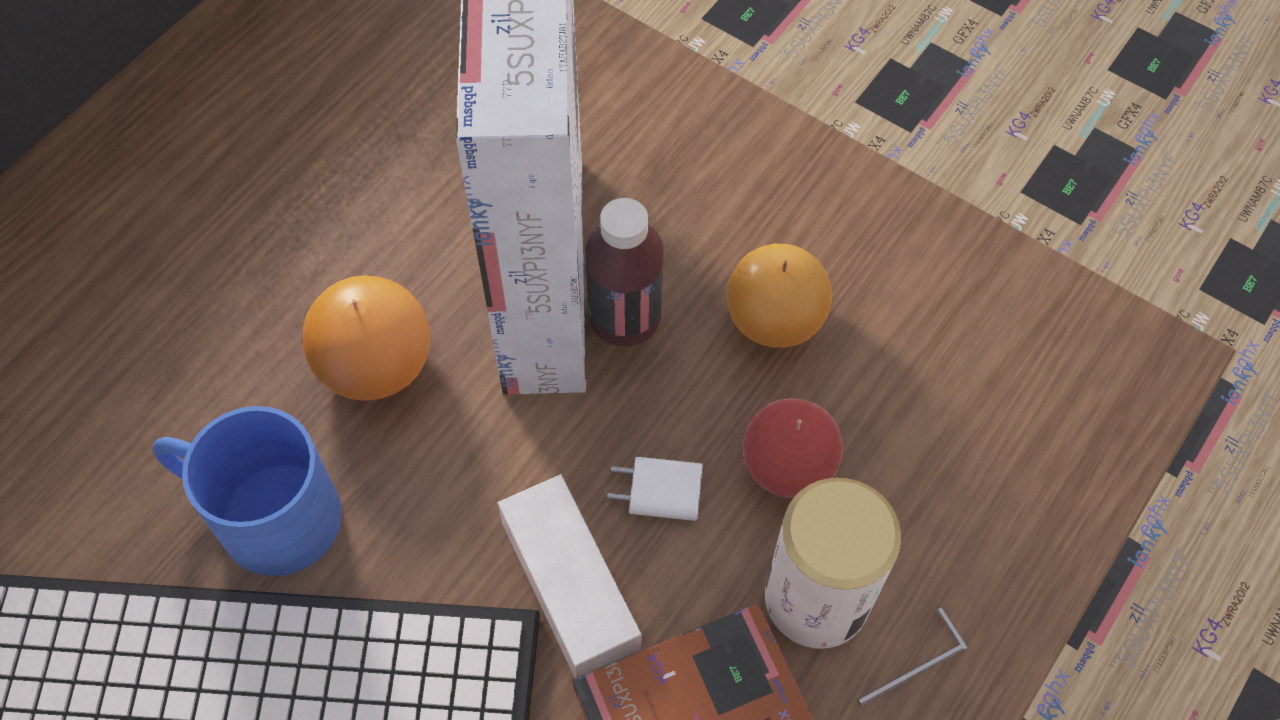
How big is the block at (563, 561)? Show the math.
Real span ≈ 11.9 cm
Endpoints: (529, 488), (610, 662)
Apparent span = √((610 − 529)² + (662 − 488)²) = 192 px
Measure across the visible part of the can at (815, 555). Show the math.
Real span ≈ 6.3 cm
Endpoints: (778, 537), (881, 588)
Apparent span = √((881 − 778)² + (588 − 537)²) = 115 px
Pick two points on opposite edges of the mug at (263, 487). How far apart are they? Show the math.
Real span ≈ 11.1 cm
Endpoints: (213, 420), (318, 559)
Apparent span = √((318 − 213)² + (559 − 420)²) = 174 px
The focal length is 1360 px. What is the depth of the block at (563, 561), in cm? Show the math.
Depth = focal length × real span / apparent span = 1360 × 11.9 / 192 = 84.3 cm
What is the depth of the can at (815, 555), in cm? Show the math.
Depth = focal length × real span / apparent span = 1360 × 6.3 / 115 = 74.5 cm
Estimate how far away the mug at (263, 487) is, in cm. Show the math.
Depth = focal length × real span / apparent span = 1360 × 11.1 / 174 = 86.8 cm
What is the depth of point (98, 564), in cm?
87.3
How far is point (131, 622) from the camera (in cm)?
84.1
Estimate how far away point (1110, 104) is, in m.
2.16
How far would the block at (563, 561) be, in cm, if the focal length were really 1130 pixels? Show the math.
Depth = focal length × real span / apparent span = 1130 × 11.9 / 192 = 70.0 cm
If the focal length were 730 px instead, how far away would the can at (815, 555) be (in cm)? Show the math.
Depth = focal length × real span / apparent span = 730 × 6.3 / 115 = 40.0 cm
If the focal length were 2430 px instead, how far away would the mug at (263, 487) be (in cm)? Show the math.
Depth = focal length × real span / apparent span = 2430 × 11.1 / 174 = 155.0 cm
